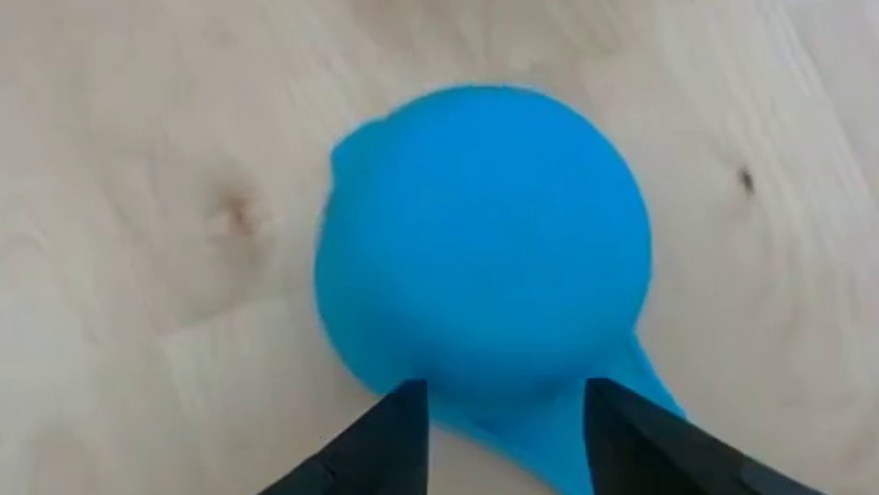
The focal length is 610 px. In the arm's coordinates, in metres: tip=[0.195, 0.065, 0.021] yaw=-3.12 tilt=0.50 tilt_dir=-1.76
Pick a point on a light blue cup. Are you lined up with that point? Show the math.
Light blue cup: pixel (486, 245)
Where the gripper would land: (504, 402)
Error right in the picture ≈ -0.004 m
Error up in the picture ≈ 0.026 m
Picture right, in the arm's axes = (cos(yaw), sin(yaw)) = (cos(-3.12), sin(-3.12)) = (-1.000, -0.022)
Picture up, in the arm's axes = (-sin(yaw), cos(yaw)) = (0.022, -1.000)
Move = error right × picture right + error up × picture up = -0.004 × (-1.000, -0.022) + 0.026 × (0.022, -1.000) = (0.005, -0.026) m
New position = tip + move = (0.195, 0.065) + (0.005, -0.026) = (0.200, 0.039) m
Distance to move = √(0.005² + (-0.026)²) = 0.026 m
Lined up (within 0.02 m)? 0.026 ≥ 0.02, so no
